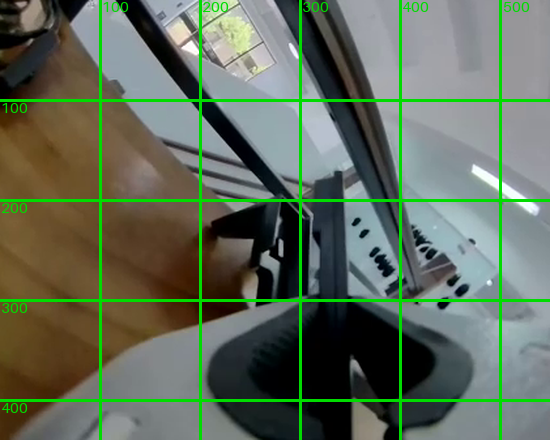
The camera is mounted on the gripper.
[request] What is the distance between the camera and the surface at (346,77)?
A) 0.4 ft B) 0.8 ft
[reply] B)
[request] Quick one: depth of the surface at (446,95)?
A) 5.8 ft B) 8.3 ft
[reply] A)
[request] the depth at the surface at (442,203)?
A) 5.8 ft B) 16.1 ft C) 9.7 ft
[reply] C)
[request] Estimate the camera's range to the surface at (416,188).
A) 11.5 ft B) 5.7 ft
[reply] A)
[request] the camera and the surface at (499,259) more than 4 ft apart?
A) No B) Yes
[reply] B)
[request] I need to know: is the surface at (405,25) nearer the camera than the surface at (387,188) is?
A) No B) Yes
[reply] A)
